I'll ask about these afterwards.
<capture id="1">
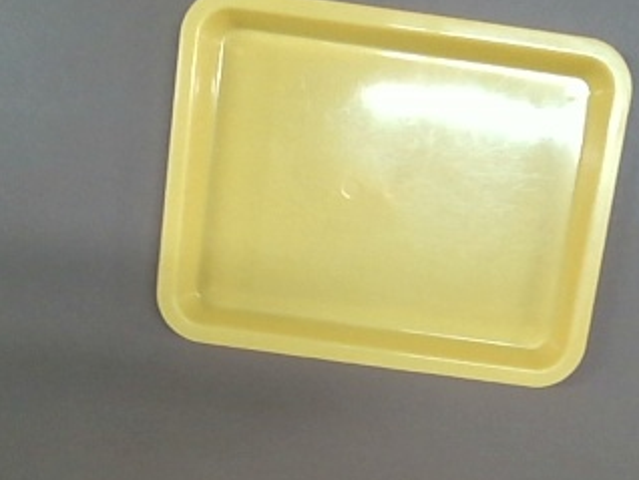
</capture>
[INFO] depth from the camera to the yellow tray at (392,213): 0.611 metres.
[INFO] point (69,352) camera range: 0.646 metres.
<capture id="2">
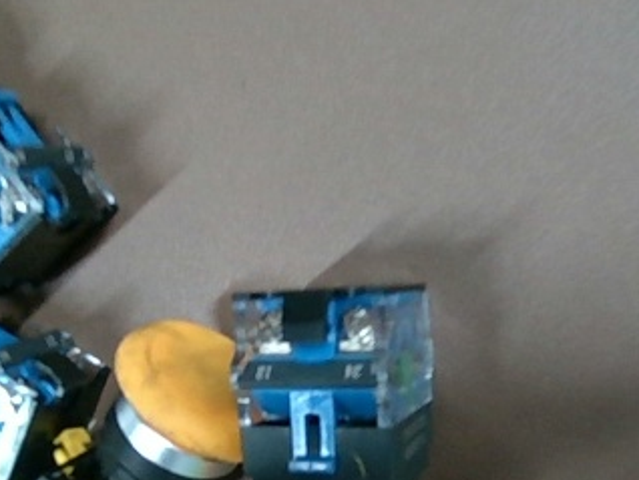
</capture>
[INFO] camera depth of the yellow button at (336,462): 0.132 metres.
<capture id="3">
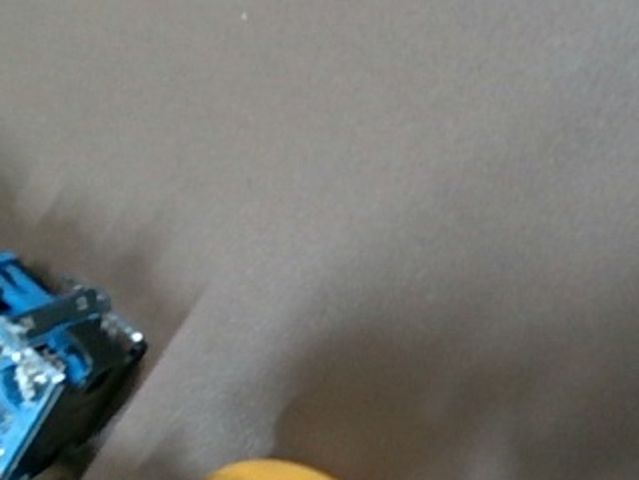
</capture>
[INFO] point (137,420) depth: 0.169 metres.
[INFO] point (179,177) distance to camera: 0.159 metres.
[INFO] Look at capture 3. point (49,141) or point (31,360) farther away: Point (49,141).
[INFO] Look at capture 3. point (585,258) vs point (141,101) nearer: Point (585,258).
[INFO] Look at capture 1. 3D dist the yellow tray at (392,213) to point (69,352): 0.286 metres.
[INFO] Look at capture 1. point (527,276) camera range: 0.603 metres.
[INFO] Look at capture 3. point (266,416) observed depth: 0.157 metres.
